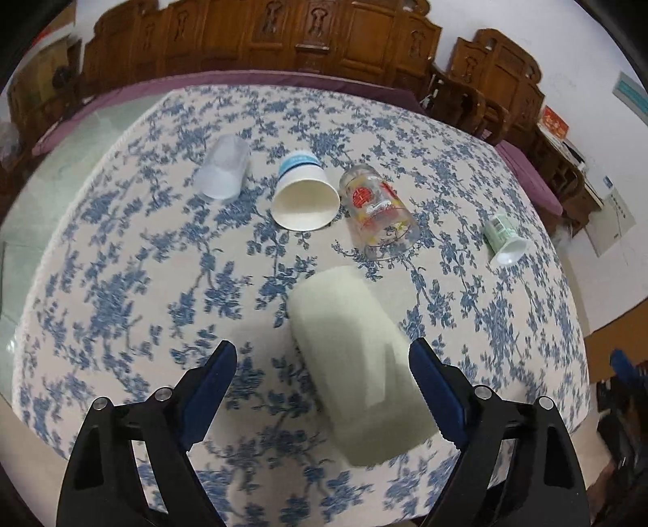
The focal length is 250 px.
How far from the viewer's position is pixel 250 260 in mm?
250

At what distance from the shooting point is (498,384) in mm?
227

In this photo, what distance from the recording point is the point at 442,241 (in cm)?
31.4

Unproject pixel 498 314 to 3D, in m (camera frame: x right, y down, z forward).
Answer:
(0.238, 0.053, 0.275)

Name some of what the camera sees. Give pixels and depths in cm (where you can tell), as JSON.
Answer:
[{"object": "frosted plastic cup", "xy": [223, 168], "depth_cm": 25.7}, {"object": "white paper cup", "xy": [303, 197], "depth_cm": 24.9}, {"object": "printed glass", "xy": [378, 213]}, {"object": "small green-labelled cup", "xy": [506, 239], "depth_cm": 28.5}, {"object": "pale cream cup", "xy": [356, 365]}]

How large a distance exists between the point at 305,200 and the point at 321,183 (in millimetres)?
28

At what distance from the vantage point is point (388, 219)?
230 millimetres

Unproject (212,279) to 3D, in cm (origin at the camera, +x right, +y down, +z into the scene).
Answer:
(-11.1, 0.3, 23.3)

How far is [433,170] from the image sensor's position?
0.41m

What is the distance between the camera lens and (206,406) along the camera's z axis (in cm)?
7.8

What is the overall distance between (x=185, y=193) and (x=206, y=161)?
2.28 inches

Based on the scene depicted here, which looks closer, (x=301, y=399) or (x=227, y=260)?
(x=301, y=399)

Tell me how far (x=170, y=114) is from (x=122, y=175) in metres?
0.21

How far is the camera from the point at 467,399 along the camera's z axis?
0.225ft

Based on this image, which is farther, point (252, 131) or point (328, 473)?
point (252, 131)

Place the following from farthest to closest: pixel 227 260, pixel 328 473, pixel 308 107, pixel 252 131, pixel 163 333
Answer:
pixel 308 107, pixel 252 131, pixel 227 260, pixel 163 333, pixel 328 473

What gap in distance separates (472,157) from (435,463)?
63.7 centimetres

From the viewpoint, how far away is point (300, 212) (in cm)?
26.6
